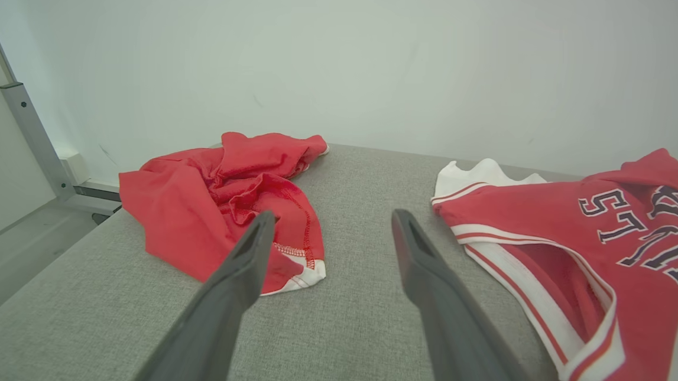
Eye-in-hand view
Camera-to-point at (37, 142) range, in millimetres? 665 millimeters
How far into the scene is the point at (132, 211), counting from the camera, in millimetres? 267 millimeters
Please tell me the depth of the point at (184, 139) as seen from the camera. Measure in millimetres. 706 millimeters
If I'm looking through this camera, how far away is the point at (188, 69), in millimetres? 624 millimeters
How far off is the point at (37, 142) from the point at (161, 141), in millimetres? 301 millimeters
The point at (613, 90) is how far from the camera, in millimetres? 524 millimeters
Work out how far the point at (161, 141) is from the camera's viewpoint. Measure in millimetres. 718 millimeters
